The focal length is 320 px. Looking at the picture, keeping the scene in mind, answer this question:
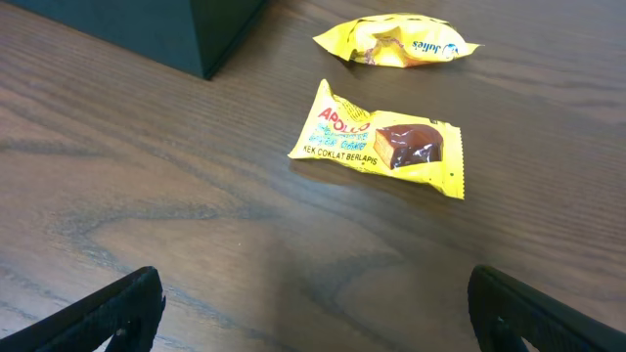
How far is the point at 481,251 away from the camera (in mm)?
197

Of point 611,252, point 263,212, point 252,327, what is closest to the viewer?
point 252,327

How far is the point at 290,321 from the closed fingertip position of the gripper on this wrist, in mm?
81

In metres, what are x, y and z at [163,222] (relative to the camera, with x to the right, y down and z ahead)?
(-0.082, 0.027, 0.178)

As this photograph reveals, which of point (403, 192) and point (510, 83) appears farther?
point (510, 83)

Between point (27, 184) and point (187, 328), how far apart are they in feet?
0.403

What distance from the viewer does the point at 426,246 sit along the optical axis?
0.193m

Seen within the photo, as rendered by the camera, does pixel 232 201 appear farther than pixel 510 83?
No

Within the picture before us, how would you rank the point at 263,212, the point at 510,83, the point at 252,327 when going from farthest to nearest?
the point at 510,83 → the point at 263,212 → the point at 252,327

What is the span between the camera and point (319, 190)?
0.659 ft

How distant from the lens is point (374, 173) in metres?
0.212

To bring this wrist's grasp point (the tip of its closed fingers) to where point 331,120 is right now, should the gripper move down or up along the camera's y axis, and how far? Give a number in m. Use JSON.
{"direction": "up", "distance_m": 0.068}

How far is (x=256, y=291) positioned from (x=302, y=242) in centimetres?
3.7

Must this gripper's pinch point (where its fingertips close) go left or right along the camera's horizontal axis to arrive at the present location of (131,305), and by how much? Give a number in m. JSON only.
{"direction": "left", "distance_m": 0.047}

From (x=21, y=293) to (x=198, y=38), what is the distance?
0.537ft

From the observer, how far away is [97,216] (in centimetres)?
17.4

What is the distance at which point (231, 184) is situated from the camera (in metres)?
0.194

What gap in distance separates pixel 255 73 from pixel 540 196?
22.4 cm

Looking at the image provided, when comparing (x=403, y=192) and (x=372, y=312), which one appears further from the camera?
(x=403, y=192)

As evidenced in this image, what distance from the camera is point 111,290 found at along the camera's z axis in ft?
0.258

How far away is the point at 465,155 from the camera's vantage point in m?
0.230

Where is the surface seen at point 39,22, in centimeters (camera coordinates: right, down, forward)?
(-20.0, -11.3, 23.2)

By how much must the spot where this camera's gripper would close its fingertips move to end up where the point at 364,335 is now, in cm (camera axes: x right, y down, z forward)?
(2.9, 5.0, 7.0)

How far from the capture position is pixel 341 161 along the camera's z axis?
0.650 feet

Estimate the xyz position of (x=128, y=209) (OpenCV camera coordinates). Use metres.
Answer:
(-0.103, 0.020, 0.178)

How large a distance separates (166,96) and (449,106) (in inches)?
8.35

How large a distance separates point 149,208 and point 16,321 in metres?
0.075
